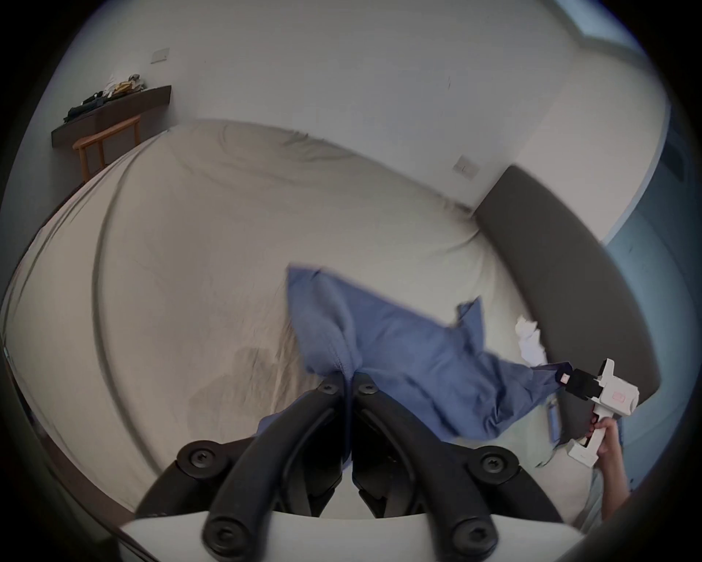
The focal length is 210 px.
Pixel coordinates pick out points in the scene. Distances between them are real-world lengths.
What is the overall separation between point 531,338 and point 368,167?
3.715 feet

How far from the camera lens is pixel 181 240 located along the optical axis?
33.6 cm

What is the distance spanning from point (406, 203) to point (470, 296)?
0.485m

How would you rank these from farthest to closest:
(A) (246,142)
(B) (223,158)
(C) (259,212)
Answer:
(A) (246,142), (B) (223,158), (C) (259,212)

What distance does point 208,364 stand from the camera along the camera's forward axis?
0.808 ft

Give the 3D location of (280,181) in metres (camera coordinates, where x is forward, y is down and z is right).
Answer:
(0.595, -0.322, -0.225)

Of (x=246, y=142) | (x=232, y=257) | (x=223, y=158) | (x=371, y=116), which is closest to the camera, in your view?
(x=232, y=257)

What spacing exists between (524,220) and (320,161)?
3.636 feet

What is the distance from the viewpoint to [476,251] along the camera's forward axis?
888mm

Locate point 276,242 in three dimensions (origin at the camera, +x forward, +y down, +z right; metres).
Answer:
(0.437, -0.087, -0.165)

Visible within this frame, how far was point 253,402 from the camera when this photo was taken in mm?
244

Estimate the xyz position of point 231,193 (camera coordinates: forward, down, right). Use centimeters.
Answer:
(47.7, -24.4, -32.7)

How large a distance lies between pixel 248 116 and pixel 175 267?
3.689 feet

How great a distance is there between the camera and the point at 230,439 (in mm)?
198

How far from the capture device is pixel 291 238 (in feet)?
1.505

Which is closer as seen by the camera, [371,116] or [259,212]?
[259,212]

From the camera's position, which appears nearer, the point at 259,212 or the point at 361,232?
the point at 259,212

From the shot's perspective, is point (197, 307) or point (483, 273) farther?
point (483, 273)

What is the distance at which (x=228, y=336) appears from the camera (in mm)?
284

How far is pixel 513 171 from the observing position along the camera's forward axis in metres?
0.940

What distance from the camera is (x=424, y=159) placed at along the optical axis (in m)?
1.089

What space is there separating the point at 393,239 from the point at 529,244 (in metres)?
0.821

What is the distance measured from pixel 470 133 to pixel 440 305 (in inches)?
45.13
